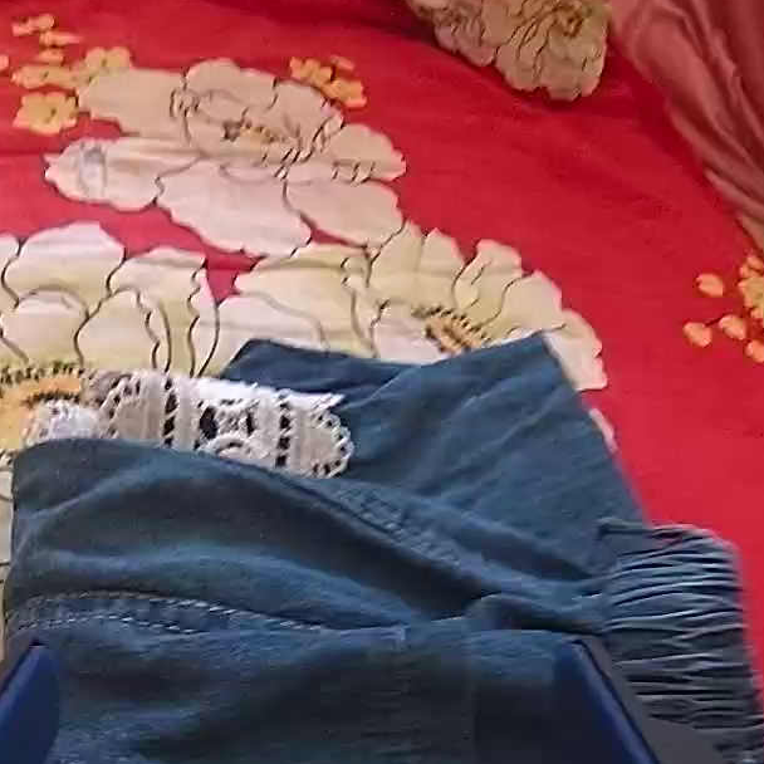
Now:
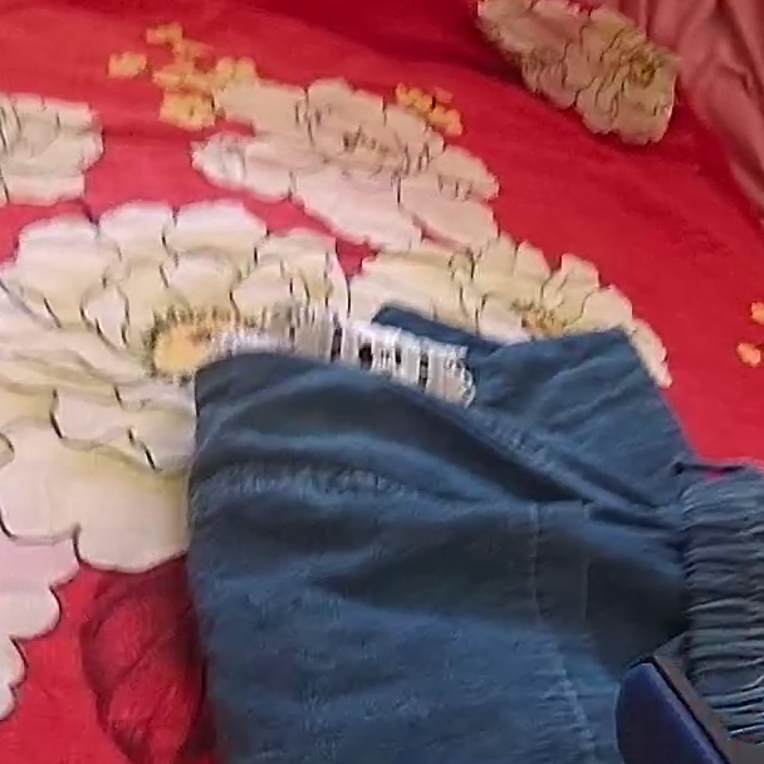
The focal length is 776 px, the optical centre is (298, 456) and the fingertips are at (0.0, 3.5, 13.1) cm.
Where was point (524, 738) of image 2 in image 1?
out of view
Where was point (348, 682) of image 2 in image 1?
out of view
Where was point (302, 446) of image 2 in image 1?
[120, 568]
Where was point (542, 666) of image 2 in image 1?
out of view
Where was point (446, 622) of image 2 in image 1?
out of view
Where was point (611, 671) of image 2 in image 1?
out of view
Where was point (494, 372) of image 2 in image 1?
[379, 416]
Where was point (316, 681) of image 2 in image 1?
out of view
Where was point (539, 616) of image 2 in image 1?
[412, 760]
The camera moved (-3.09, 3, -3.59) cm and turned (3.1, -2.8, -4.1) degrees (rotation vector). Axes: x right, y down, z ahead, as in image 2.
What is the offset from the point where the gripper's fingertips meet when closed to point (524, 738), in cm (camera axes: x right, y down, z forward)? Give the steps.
Same point in image 1: out of view, so can't triangulate
Estimated depth ≈ 14.3 cm
Right of the camera ≈ 4.5 cm
Down from the camera ≈ 5.6 cm
Offset = (right, down, depth) - fingertips = (4.5, 5.6, 14.3) - (0.0, 3.5, 13.1) = (4.5, 2.1, 1.2) cm
Between the fingers? no
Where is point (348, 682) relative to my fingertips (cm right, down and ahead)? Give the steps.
Same point in image 1: out of view, so can't triangulate
Estimated depth ≈ 15.1 cm
Right of the camera = (x - centre x) * depth / focal length = (348 - 298) * 15.1 / 776 = 1.0 cm
Down from the camera = (y - centre y) * depth / focal length = (682 - 456) * 15.1 / 776 = 4.4 cm
Offset = (right, down, depth) - fingertips = (1.0, 4.4, 15.1) - (0.0, 3.5, 13.1) = (1.0, 0.9, 2.0) cm
Between the fingers? no
